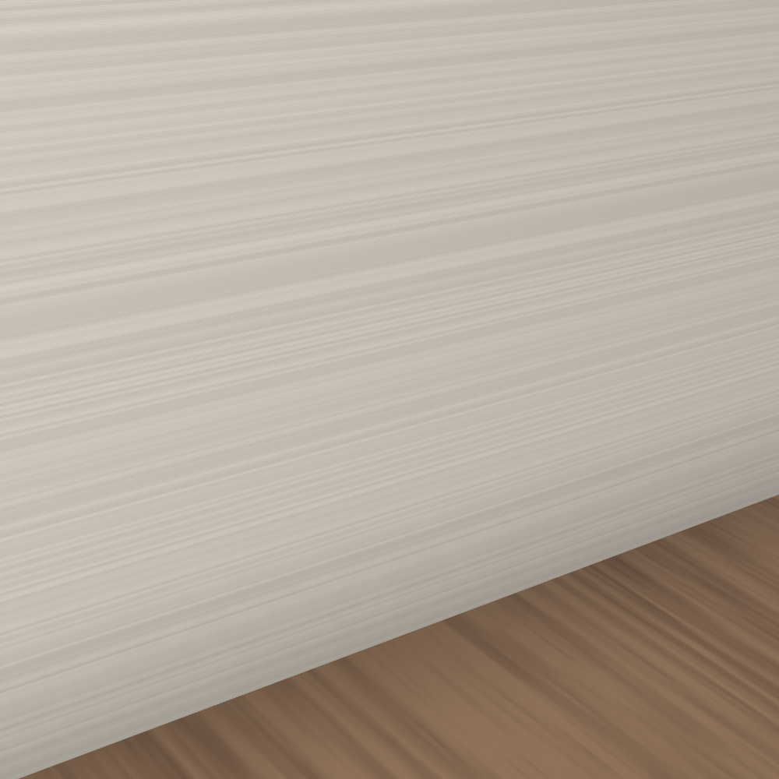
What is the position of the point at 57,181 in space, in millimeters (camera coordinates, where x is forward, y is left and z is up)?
(249, 53, 33)

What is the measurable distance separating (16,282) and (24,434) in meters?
0.026

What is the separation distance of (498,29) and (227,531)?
4.23 inches

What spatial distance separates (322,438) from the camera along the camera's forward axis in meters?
0.302

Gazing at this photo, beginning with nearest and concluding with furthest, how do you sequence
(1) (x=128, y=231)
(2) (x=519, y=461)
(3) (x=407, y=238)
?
1. (1) (x=128, y=231)
2. (3) (x=407, y=238)
3. (2) (x=519, y=461)

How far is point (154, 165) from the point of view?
259mm

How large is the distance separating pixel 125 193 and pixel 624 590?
0.516 feet

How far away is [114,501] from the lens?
0.904ft

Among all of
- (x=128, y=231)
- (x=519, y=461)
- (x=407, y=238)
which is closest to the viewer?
(x=128, y=231)

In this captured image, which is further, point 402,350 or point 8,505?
point 402,350

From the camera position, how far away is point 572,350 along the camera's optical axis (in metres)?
0.339

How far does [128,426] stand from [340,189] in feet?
0.189

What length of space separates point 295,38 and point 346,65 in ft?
0.040

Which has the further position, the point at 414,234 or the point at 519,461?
the point at 519,461

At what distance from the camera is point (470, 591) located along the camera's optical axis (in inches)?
13.48

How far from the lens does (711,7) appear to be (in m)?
0.332

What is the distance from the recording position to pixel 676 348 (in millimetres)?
361

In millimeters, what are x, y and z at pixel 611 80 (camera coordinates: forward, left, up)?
(320, -45, 63)

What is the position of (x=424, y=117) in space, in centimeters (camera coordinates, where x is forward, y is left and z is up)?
(29.2, -0.7, 5.1)

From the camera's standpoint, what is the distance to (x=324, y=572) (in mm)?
313

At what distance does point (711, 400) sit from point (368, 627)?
10.6 cm

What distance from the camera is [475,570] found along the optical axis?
34.1 centimetres
